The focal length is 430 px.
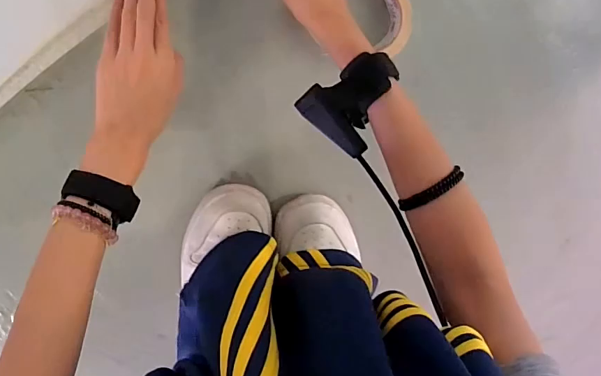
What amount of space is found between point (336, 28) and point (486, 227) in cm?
18.7

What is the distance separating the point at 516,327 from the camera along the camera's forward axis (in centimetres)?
25.6

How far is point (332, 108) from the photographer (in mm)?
351

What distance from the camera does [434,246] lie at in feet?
1.046

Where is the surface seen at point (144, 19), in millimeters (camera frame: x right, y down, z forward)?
(-123, -140, 316)

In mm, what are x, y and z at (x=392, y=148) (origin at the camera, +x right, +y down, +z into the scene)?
(73, -31, 334)

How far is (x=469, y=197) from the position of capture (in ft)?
0.986

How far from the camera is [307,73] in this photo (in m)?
0.436

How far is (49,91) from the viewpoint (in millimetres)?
393

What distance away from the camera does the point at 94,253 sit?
0.284 meters

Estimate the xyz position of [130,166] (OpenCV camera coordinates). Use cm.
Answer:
(-13.9, -1.8, 33.2)

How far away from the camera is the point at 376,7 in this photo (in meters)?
0.433

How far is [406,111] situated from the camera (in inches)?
12.70
